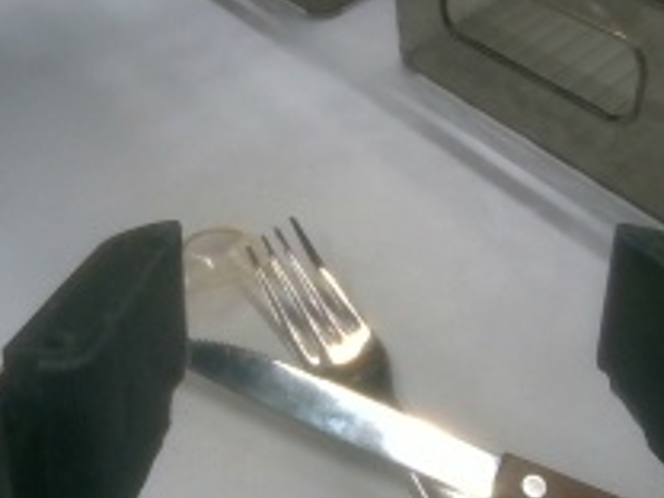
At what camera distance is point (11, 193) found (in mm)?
283

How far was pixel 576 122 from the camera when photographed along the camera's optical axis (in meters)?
0.23

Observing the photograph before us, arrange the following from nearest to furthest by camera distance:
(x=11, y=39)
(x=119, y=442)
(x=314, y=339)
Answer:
(x=119, y=442) < (x=314, y=339) < (x=11, y=39)

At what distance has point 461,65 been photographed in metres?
0.27

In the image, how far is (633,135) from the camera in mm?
213

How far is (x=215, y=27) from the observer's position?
0.34m

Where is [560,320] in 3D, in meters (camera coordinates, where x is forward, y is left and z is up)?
(0.210, -0.069, -0.022)

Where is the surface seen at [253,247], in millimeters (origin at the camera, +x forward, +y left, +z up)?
(246, 28, 1)

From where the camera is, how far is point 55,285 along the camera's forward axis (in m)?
0.25

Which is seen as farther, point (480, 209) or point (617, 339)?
point (480, 209)

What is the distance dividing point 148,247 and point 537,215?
177 millimetres

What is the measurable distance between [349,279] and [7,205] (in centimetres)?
14.7

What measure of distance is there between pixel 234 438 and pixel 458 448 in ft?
0.21

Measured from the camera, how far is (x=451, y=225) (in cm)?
24.0

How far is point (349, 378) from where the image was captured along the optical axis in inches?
8.07

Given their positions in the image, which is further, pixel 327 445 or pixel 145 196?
pixel 145 196

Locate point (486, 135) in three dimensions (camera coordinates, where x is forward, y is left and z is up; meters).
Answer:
(0.265, -0.059, 0.044)

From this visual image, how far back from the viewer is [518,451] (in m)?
0.19

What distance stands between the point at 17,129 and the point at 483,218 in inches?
8.30

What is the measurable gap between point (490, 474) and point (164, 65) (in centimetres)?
23.9

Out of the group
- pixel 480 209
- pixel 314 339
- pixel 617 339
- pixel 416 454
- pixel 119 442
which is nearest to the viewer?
pixel 119 442

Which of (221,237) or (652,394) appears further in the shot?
(221,237)

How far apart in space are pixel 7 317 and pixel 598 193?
209mm
